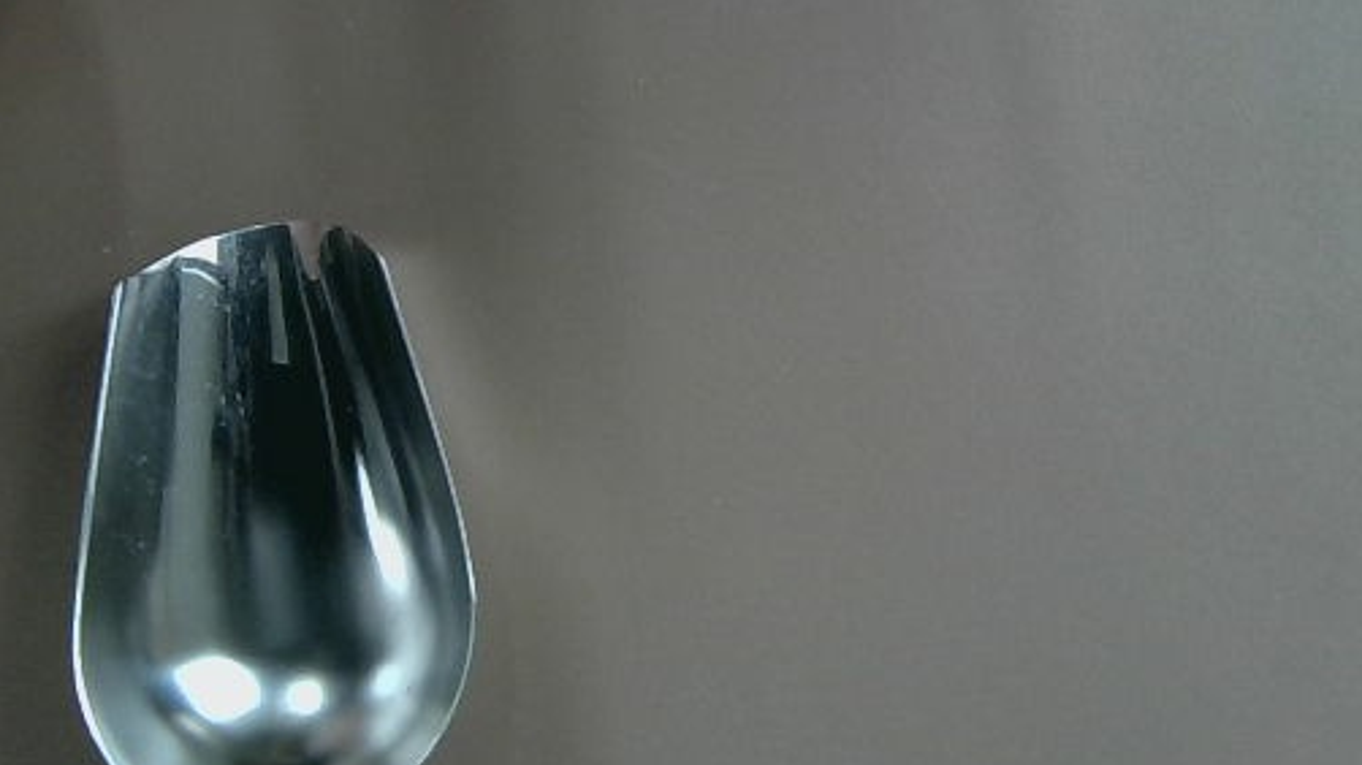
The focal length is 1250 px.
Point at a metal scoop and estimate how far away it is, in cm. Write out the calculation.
Position in the image: (272, 565)
Edge pixels: (82, 546), (469, 578)
Span in the image = sqrt((469 - 82)**2 + (578 - 546)**2) = 388 px
Real span ~ 9.5 cm
Distance from the camera = focal length * real span / span in the image = 1250 * 9.5 / 388 = 30.6 cm
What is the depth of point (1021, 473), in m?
0.332
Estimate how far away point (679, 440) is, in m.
0.334
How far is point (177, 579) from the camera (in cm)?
30.5
